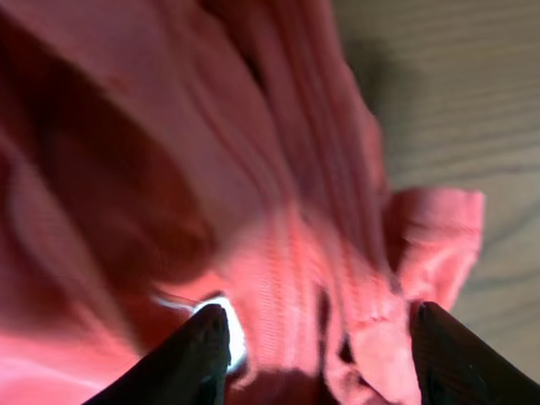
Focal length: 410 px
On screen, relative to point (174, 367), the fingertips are higher.
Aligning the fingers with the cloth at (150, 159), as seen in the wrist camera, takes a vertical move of 1.1 inches up.
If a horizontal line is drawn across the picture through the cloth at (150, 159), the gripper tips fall below it.
